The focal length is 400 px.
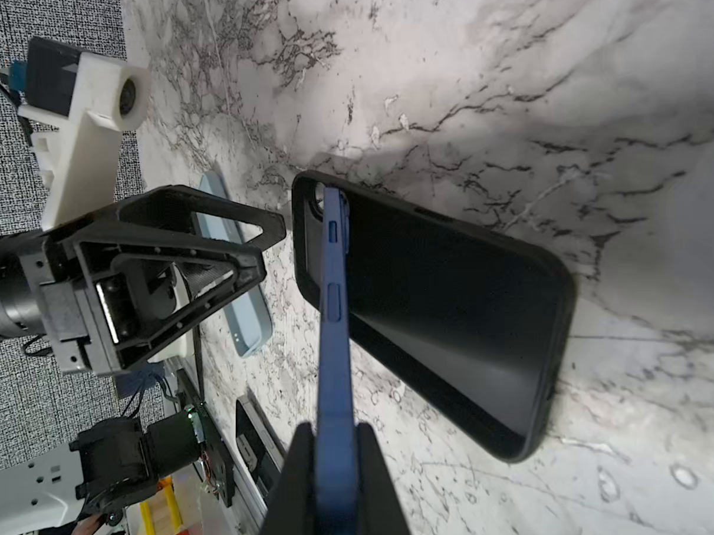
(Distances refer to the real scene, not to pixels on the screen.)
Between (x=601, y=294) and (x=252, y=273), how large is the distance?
142 millimetres

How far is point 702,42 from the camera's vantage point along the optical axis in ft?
0.29

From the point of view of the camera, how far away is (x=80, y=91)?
174 mm

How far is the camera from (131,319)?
188mm

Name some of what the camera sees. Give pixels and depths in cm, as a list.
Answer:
- blue phone [335, 309]: 10.9 cm
- black case [460, 322]: 15.3 cm

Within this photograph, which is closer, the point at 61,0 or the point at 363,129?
the point at 363,129

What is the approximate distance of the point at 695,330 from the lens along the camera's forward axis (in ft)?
0.34

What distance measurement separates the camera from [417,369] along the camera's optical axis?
0.18m

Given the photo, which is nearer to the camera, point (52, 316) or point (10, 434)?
point (52, 316)

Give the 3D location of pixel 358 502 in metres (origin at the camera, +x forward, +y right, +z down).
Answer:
(0.074, 0.000, 0.038)

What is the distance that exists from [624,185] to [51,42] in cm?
23.5

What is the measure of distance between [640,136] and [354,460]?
0.329 ft

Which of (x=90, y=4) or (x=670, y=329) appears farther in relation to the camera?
(x=90, y=4)

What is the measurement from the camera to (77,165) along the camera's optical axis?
0.620 ft

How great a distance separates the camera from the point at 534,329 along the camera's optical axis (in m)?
0.13

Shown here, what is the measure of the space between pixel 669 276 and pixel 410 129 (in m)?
0.10

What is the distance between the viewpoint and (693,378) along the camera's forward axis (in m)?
0.11

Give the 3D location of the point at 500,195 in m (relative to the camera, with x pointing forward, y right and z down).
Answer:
(0.136, 0.048, -0.024)
